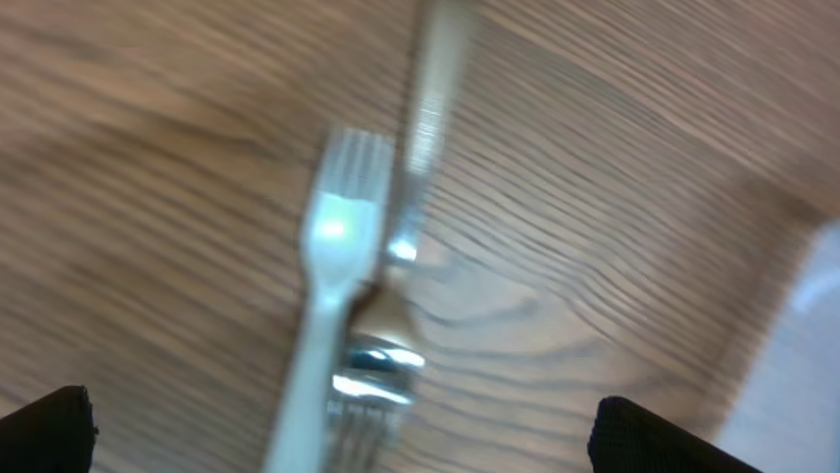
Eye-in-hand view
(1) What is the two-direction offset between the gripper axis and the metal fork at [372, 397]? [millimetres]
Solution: Go 11 mm to the right and 66 mm down.
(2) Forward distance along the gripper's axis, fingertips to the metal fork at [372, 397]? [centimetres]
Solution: 7.2 cm forward.
